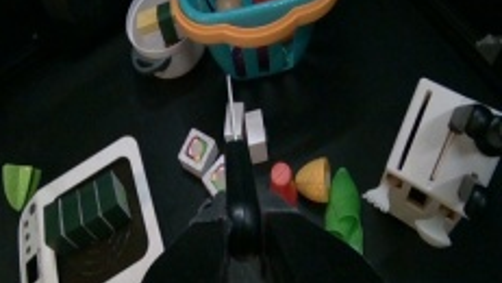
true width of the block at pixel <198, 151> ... 4.0 cm.
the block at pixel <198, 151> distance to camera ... 41.9 cm.
